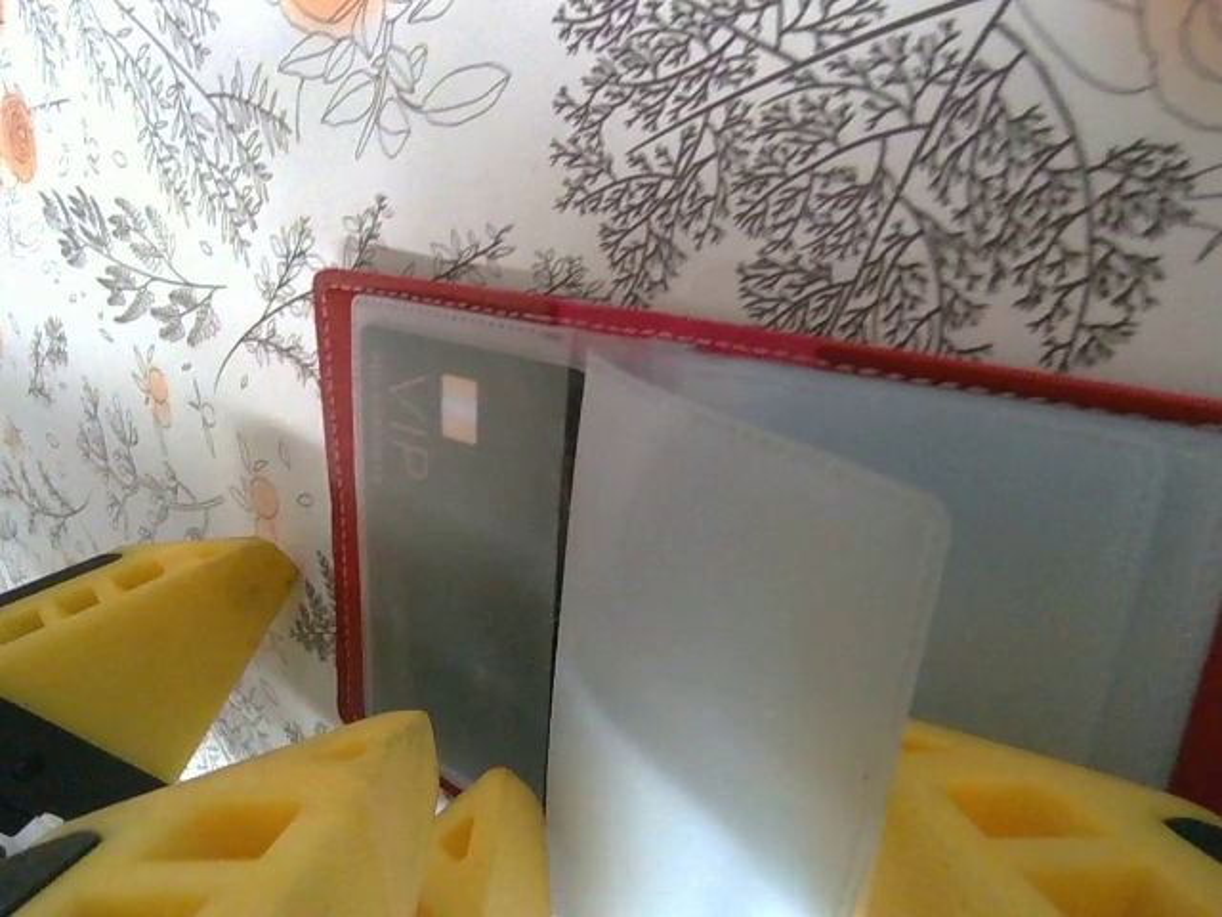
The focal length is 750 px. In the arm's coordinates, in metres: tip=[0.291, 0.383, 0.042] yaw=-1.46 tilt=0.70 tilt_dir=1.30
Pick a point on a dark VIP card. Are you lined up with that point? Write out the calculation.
Dark VIP card: at (468, 428)
Where the gripper would land if it went straight down: (681, 699)
Offset right in the picture ≈ -0.044 m
Offset up in the picture ≈ 0.034 m
Picture right, in the arm's axes = (cos(yaw), sin(yaw)) = (cos(-1.46), sin(-1.46)) = (0.111, -0.994)
Picture up, in the arm's axes = (-sin(yaw), cos(yaw)) = (0.994, 0.111)
Move = offset right × picture right + offset up × picture up = -0.044 × (0.111, -0.994) + 0.034 × (0.994, 0.111) = (0.029, 0.048) m
New position = tip + move = (0.291, 0.383) + (0.029, 0.048) = (0.320, 0.431) m
Distance to move = √(0.029² + 0.048²) = 0.056 m
Lined up (within 0.02 m)? 0.056 ≥ 0.02, so no
